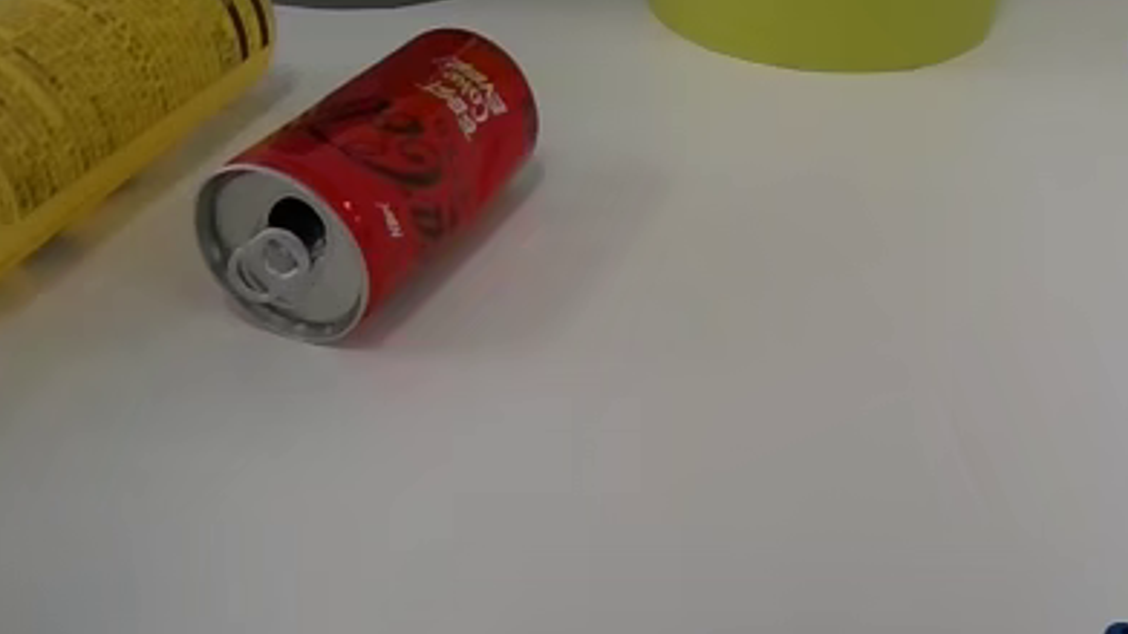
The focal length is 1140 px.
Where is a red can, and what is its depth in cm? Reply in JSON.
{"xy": [367, 182], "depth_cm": 28.9}
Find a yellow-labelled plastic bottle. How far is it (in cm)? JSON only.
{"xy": [102, 93], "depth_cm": 32.6}
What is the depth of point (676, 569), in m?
0.250
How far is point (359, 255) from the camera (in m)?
0.284
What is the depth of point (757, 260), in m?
0.350
